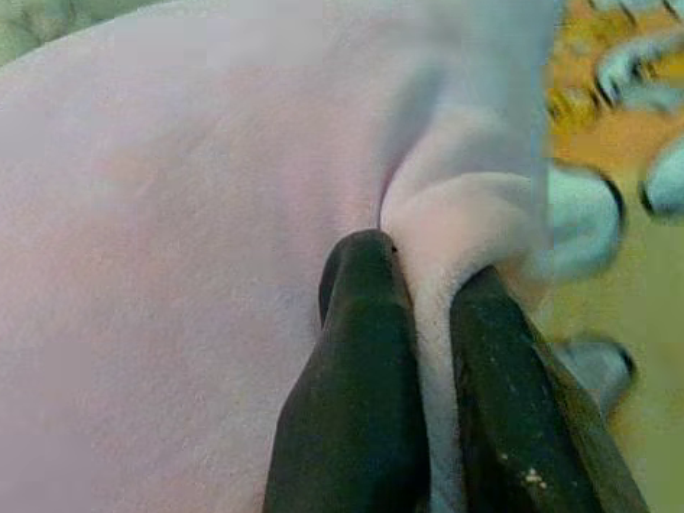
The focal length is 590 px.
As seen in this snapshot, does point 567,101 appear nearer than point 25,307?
No

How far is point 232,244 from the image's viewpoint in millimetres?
109

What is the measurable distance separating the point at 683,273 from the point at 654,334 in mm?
50

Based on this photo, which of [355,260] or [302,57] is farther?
[302,57]

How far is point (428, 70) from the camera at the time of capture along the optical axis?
13.7 centimetres

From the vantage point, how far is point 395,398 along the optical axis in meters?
0.063

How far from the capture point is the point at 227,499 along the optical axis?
0.078m

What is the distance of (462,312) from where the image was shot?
0.072 m

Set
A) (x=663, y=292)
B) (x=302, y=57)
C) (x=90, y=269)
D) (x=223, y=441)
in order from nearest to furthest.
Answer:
(x=223, y=441) < (x=90, y=269) < (x=302, y=57) < (x=663, y=292)

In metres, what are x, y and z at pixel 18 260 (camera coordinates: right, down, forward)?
(-0.059, 0.001, 0.109)

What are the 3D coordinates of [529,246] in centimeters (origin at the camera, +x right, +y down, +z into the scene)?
(3.0, -0.2, 9.3)

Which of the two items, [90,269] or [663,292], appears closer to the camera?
[90,269]

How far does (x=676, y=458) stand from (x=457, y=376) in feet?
0.722

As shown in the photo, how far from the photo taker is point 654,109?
47.5cm

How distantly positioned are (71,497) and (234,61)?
0.100 meters

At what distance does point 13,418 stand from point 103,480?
0.019 meters

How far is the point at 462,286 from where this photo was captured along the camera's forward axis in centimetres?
7.8

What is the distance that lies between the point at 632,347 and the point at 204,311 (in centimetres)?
25.3

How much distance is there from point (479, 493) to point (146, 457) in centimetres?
4.7

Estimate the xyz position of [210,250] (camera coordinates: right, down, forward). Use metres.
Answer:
(-0.024, -0.001, 0.108)

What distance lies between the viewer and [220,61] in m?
0.142

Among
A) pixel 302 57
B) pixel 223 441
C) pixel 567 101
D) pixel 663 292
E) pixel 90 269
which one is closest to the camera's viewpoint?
pixel 223 441

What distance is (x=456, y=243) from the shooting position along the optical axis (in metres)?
0.084
